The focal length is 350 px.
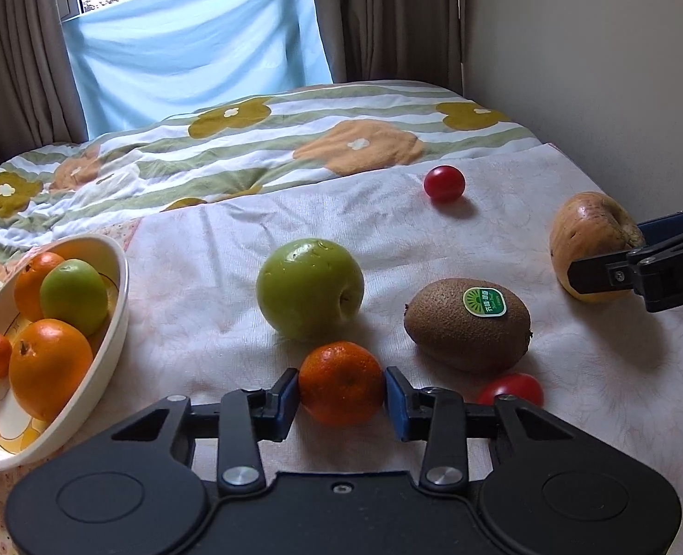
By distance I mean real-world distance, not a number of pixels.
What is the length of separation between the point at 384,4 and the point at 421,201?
1.251 m

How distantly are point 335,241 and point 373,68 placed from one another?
4.221 feet

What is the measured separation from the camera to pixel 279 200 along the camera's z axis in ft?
0.907

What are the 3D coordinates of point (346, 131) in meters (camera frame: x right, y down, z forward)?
(0.011, -0.358, 0.790)

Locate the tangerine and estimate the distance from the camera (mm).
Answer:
[341, 383], 130 mm

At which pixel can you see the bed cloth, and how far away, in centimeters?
[187,300], 20.9 centimeters

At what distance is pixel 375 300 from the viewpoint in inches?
7.84

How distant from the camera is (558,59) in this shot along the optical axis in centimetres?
67.7

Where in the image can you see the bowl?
[114,300]

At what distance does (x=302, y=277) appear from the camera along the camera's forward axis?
160mm

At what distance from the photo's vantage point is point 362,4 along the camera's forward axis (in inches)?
39.96

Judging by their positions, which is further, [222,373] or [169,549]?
[222,373]

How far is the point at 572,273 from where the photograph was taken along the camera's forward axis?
0.539 ft

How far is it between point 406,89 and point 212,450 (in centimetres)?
119.4

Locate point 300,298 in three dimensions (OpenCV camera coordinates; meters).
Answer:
(-0.019, 0.010, 0.159)

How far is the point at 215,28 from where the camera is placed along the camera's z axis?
107.1 centimetres

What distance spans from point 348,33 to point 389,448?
1.438 m

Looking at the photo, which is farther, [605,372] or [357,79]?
[357,79]

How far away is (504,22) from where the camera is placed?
81.3 centimetres

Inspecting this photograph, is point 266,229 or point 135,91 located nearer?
point 266,229
